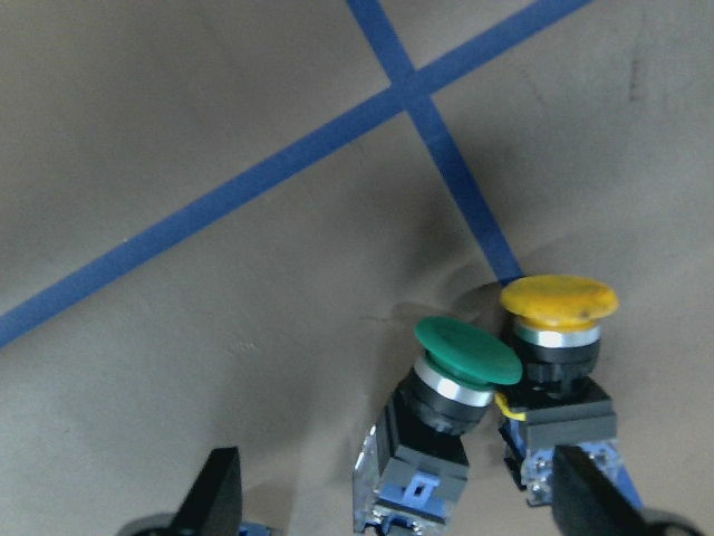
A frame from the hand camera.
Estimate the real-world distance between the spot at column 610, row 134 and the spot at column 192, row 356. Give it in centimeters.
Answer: 17.9
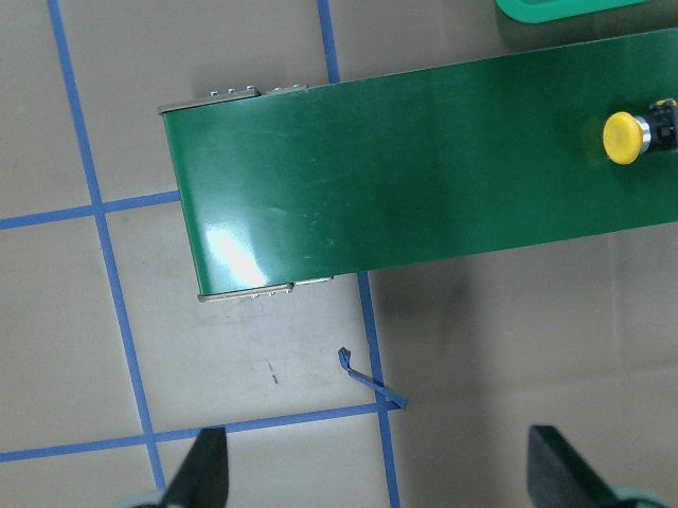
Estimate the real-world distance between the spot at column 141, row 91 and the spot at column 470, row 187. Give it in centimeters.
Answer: 30.7
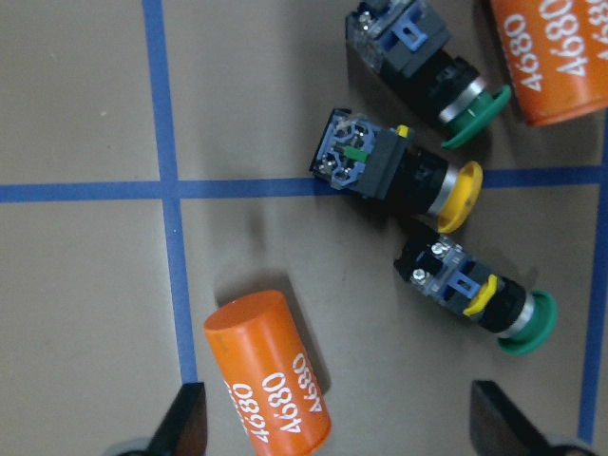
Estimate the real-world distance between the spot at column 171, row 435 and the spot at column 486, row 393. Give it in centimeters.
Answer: 9.3
